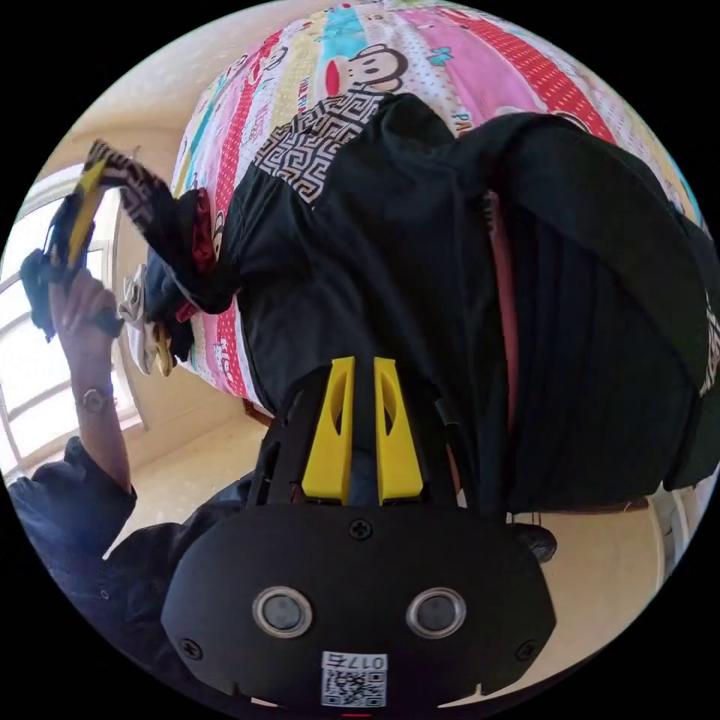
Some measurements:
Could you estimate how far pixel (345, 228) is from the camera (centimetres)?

That's 19 centimetres.

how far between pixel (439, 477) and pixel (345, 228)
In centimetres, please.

I get 22 centimetres.

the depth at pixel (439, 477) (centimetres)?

Roughly 6 centimetres from the viewpoint.

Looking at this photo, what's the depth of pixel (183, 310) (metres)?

Looks like 0.39 metres.

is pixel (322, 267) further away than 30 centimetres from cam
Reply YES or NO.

NO

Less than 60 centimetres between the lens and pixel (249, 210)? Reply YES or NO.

YES

